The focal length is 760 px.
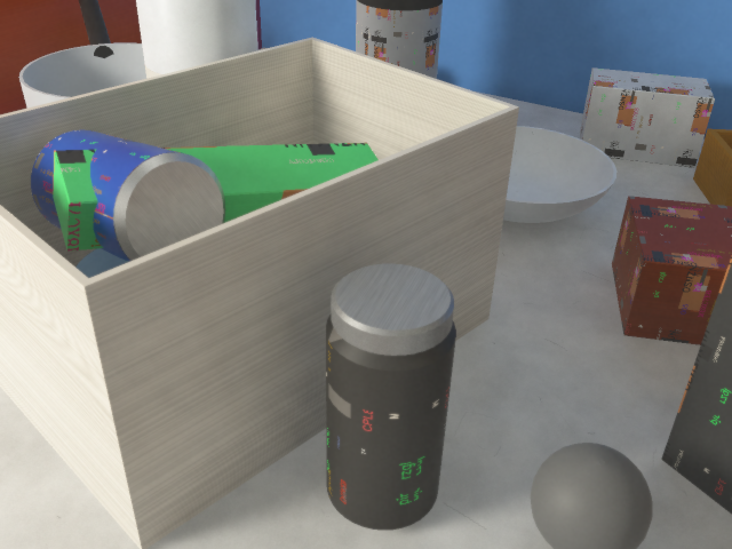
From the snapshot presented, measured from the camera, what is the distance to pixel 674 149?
31.85 inches

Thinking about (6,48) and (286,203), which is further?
(6,48)

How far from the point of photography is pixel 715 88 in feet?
2.83

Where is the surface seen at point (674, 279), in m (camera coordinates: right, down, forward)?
(0.217, 0.004, 0.532)

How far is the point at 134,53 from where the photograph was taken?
82.5cm

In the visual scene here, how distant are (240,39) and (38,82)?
32.2cm

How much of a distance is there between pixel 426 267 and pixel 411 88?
14.0 cm

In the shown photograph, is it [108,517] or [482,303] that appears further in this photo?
[482,303]

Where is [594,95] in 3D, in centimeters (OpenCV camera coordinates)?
(24.1, -18.9, 79.8)

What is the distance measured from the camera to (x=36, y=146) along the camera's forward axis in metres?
0.47

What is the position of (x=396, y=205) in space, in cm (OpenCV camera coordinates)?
(1.7, -4.0, 43.4)

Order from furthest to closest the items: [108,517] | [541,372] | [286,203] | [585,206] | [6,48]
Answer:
[6,48]
[585,206]
[541,372]
[108,517]
[286,203]

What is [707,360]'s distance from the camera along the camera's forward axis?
412mm

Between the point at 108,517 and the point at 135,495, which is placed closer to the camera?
the point at 135,495

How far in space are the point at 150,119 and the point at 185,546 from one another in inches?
11.16

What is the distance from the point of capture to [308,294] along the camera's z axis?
41.0 cm

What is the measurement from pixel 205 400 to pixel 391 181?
0.16m

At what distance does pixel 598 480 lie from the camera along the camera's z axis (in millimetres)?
371

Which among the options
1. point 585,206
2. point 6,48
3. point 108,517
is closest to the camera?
point 108,517

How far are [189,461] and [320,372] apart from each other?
9.3cm

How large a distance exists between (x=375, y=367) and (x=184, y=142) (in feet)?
0.93

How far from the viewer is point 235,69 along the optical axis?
0.56m

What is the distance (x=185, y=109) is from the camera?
53.9 cm
